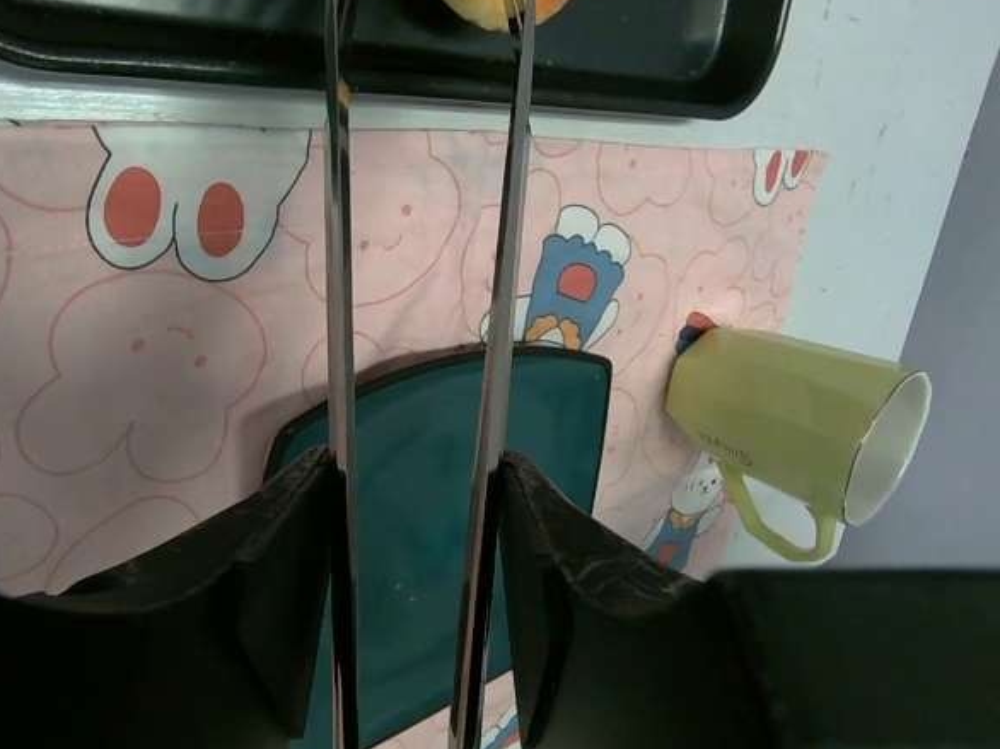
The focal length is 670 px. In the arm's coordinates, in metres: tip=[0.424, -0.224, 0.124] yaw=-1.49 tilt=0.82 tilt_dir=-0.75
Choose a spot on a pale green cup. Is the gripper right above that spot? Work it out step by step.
Pale green cup: at (804, 417)
Where the gripper would land: (236, 351)
Offset right in the image ≈ 0.243 m
Offset up in the image ≈ -0.060 m
Image right, in the arm's axes = (cos(yaw), sin(yaw)) = (cos(-1.49), sin(-1.49)) = (0.081, -0.997)
Image up, in the arm's axes = (-sin(yaw), cos(yaw)) = (0.997, 0.081)
Move = offset right * image right + offset up * image up = 0.243 * (0.081, -0.997) + (-0.060) * (0.997, 0.081) = (-0.040, -0.247) m
Target = tip + move = (0.424, -0.224) + (-0.040, -0.247) = (0.384, -0.471) m
Distance to move = sqrt((-0.040)^2 + (-0.247)^2) = 0.250 m
Lined up (within 0.02 m)? 0.250 >= 0.02, so no
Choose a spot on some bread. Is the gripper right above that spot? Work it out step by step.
Bread: at (478, 5)
Where the gripper would land: (236, 351)
Offset right in the image ≈ 0.077 m
Offset up in the image ≈ 0.106 m
Image right, in the arm's axes = (cos(yaw), sin(yaw)) = (cos(-1.49), sin(-1.49)) = (0.081, -0.997)
Image up, in the arm's axes = (-sin(yaw), cos(yaw)) = (0.997, 0.081)
Move = offset right * image right + offset up * image up = 0.077 * (0.081, -0.997) + 0.106 * (0.997, 0.081) = (0.112, -0.068) m
Target = tip + move = (0.424, -0.224) + (0.112, -0.068) = (0.536, -0.292) m
Distance to move = sqrt(0.112^2 + (-0.068)^2) = 0.131 m
Lined up (within 0.02 m)? 0.131 >= 0.02, so no
